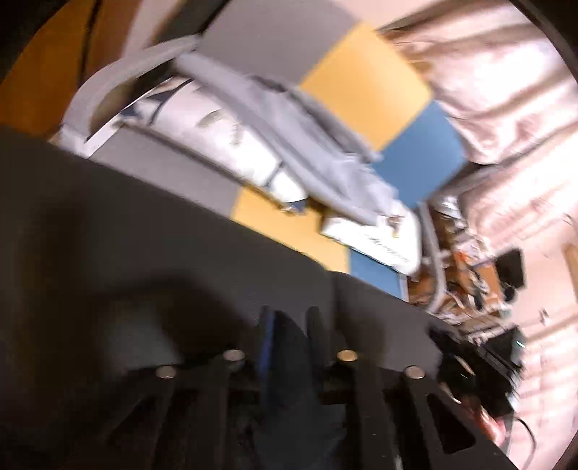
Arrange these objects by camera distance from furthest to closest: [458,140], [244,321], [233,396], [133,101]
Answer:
[458,140]
[133,101]
[244,321]
[233,396]

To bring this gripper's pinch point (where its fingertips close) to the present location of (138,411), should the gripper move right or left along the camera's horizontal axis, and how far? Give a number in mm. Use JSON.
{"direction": "left", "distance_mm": 49}

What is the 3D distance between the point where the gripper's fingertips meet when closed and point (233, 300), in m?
0.115

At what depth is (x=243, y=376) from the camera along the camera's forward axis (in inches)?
2.82

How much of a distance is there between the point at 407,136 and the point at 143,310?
36.55 inches

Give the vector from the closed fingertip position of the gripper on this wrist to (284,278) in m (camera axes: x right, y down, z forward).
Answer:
(-0.006, -0.003, 0.149)

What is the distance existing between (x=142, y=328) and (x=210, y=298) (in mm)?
78

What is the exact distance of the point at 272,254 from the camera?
0.282 metres

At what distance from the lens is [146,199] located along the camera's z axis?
0.668 feet

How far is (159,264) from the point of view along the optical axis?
0.631 feet

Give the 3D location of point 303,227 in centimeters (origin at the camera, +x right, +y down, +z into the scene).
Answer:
(3.8, -7.1, 59.9)

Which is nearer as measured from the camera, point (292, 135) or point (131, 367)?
point (131, 367)

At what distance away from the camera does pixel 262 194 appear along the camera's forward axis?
0.540 metres

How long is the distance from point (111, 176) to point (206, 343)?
21.5cm

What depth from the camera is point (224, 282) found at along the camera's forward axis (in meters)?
0.229

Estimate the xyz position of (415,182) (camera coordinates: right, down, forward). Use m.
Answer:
(0.561, -0.316, 0.830)

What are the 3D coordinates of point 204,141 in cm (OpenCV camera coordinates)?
(-18.4, -24.4, 41.3)

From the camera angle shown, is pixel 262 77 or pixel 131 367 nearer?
pixel 131 367

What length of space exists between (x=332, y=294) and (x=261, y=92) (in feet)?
1.735

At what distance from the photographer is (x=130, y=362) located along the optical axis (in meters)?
0.140

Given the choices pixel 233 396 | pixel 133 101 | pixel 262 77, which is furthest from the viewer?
pixel 262 77

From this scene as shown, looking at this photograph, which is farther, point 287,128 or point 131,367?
point 287,128

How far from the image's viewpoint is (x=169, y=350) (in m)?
0.167

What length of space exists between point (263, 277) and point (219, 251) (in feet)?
0.198

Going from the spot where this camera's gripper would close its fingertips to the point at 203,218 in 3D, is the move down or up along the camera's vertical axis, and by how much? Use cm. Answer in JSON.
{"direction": "up", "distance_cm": 7.4}

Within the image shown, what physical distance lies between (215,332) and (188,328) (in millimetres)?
28

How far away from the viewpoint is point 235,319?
0.220m
